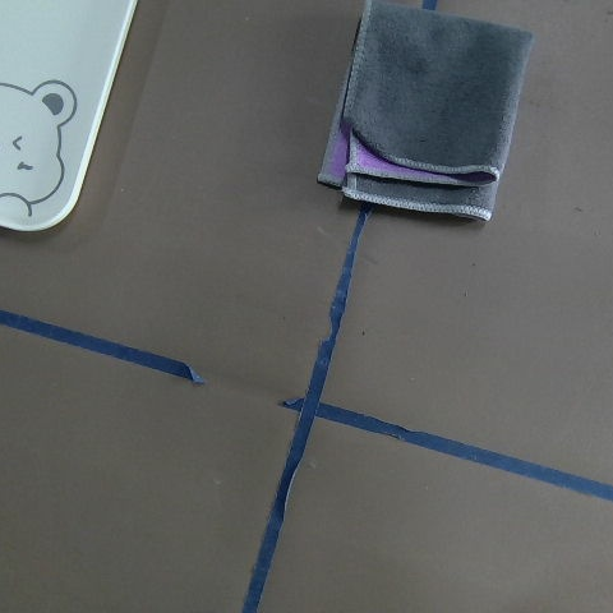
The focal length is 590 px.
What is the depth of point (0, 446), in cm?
40.0
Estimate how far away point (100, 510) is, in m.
0.395
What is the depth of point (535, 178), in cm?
40.7
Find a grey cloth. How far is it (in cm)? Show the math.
Location: (429, 98)
Edges: (344, 93), (511, 130)
Span in pixels = √((511 − 344)² + (130 − 93)²) = 171 px
Real span ≈ 11.4 cm
Distance from the camera = focal length × real span / span in pixels = 590 × 11.4 / 171 = 39.3 cm
